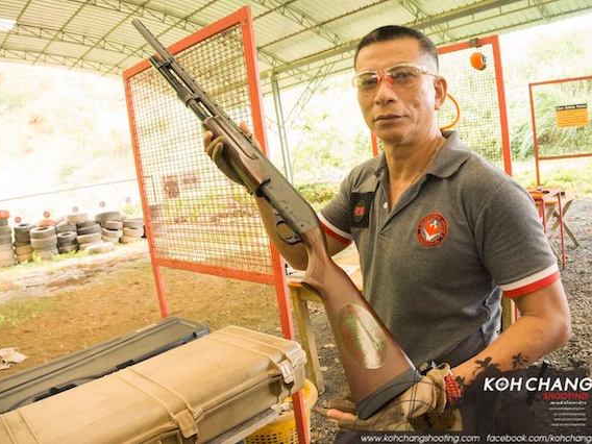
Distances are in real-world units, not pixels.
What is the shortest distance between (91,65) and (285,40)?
6.97 metres

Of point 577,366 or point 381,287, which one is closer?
point 577,366

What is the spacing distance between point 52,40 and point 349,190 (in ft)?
43.0

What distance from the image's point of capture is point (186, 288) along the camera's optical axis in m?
6.76

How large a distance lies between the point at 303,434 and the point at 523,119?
52.9 feet

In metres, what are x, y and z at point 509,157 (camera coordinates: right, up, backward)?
(1.71, 0.52, -3.40)

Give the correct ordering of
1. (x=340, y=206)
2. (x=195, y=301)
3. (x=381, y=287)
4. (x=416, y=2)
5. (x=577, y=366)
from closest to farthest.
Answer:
(x=577, y=366)
(x=381, y=287)
(x=340, y=206)
(x=195, y=301)
(x=416, y=2)

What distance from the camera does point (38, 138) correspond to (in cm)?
2251

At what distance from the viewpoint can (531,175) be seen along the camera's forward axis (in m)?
12.9

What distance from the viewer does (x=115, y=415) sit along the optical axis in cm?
130

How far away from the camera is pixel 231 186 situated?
2327 millimetres

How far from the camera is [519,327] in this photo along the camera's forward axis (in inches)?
44.9

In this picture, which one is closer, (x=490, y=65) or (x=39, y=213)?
(x=490, y=65)

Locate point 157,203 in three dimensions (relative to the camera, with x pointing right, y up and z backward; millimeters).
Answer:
(-978, 129, -2973)

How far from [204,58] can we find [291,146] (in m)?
18.1

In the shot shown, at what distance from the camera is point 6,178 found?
20644 millimetres

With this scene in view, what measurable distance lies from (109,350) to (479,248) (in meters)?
1.74

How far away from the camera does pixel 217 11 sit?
1055 cm

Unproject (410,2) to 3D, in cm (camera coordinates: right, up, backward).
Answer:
(262, 504, -969)

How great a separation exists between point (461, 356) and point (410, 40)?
1.08 metres

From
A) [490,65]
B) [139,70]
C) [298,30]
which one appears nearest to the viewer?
[139,70]

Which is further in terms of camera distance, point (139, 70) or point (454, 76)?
point (454, 76)

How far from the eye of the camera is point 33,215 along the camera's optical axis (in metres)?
15.1
